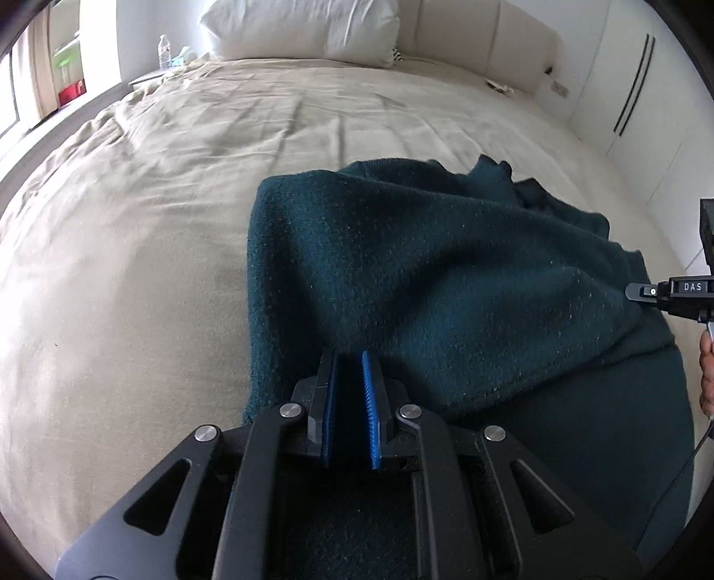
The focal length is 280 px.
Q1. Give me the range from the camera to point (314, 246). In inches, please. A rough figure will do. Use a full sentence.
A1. The camera sees point (314, 246) at a depth of 5 inches.

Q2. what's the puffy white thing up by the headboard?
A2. it's a pillow.

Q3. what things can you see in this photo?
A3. there's a folded dark teal garment on a bed with a beige sheet, a white pillow, a small clear bottle, white cabinets, and black grippers.

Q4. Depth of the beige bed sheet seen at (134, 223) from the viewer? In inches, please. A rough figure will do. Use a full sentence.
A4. Looking through the camera, the beige bed sheet seen at (134, 223) is about 6 inches away.

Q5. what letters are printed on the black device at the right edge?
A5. das, in white letters

